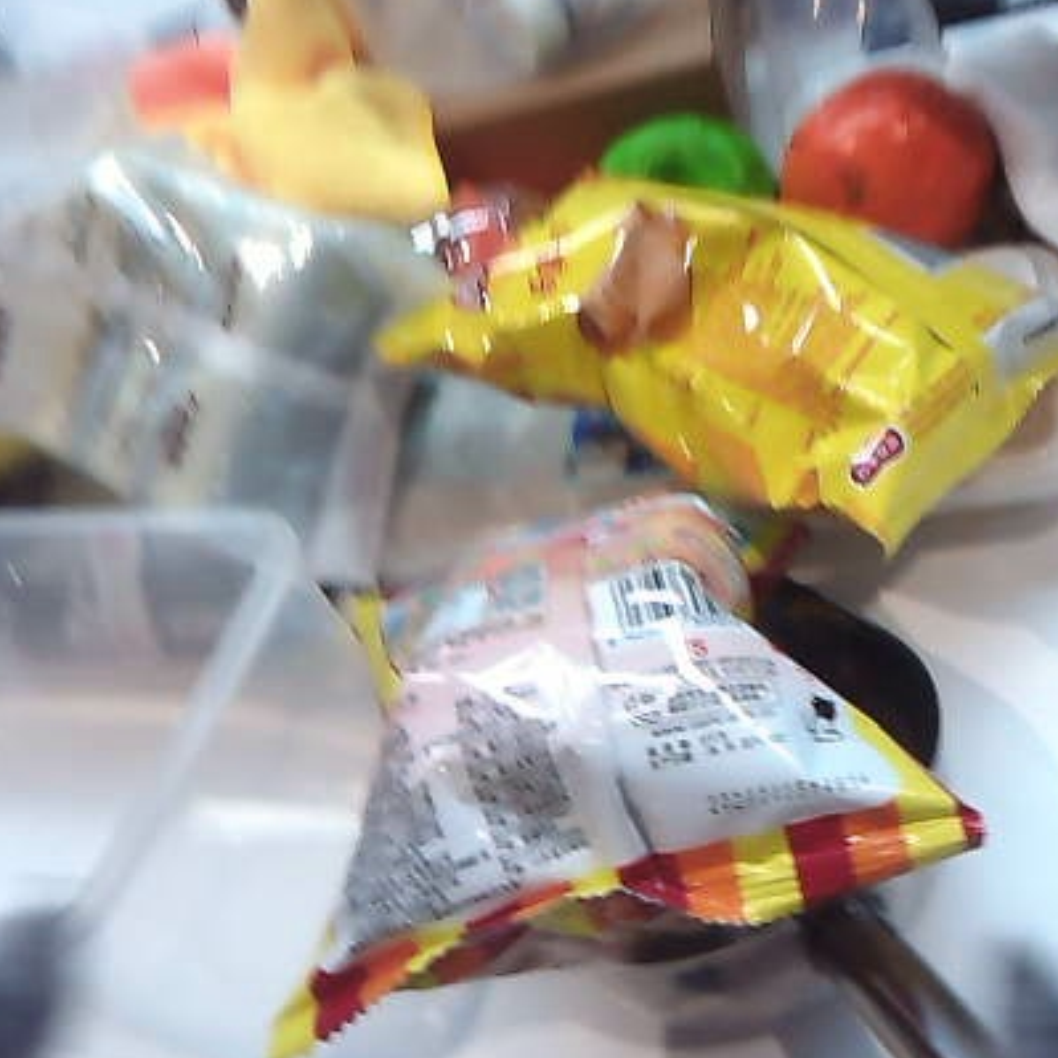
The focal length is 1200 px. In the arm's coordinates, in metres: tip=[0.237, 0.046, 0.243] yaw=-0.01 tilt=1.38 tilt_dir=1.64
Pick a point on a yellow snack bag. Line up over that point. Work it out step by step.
Yellow snack bag: pixel (757, 343)
Where the gripper would land: below the picture
Gap right in the picture ≈ -0.006 m
Gap up in the picture ≈ 0.228 m
Picture right, in the arm's axes = (cos(yaw), sin(yaw)) = (cos(-0.01), sin(-0.01)) = (1.000, -0.010)
Picture up, in the arm's axes = (-sin(yaw), cos(yaw)) = (0.010, 1.000)
Move = gap right × picture right + gap up × picture up = -0.006 × (1.000, -0.010) + 0.228 × (0.010, 1.000) = (-0.004, 0.228) m
Goal = tip + move = (0.237, 0.046) + (-0.004, 0.228) = (0.233, 0.274) m
Distance to move = √((-0.004)² + 0.228²) = 0.228 m
Lined up before moving (within 0.02 m)? 0.228 ≥ 0.02, so no
